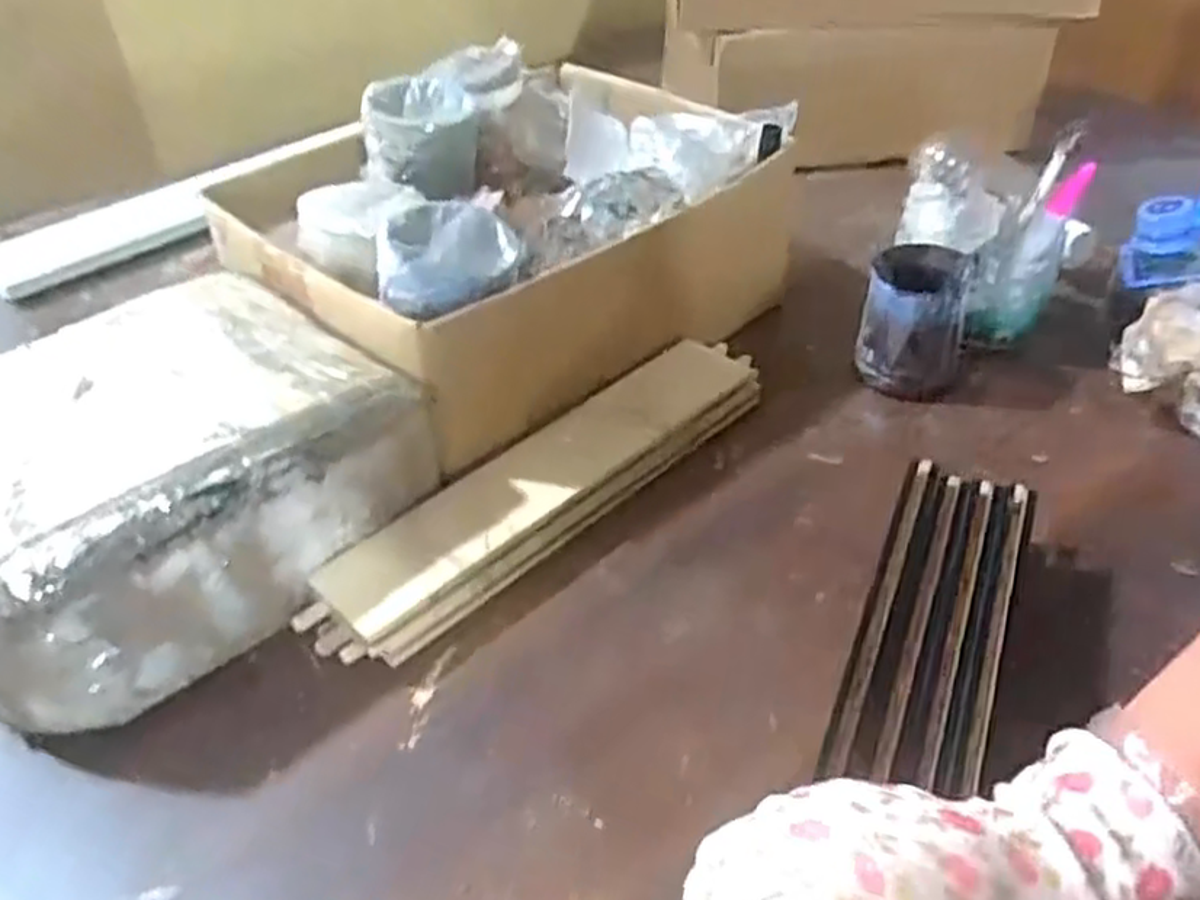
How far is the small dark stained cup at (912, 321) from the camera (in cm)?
60.9
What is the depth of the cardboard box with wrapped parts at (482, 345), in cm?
64.3
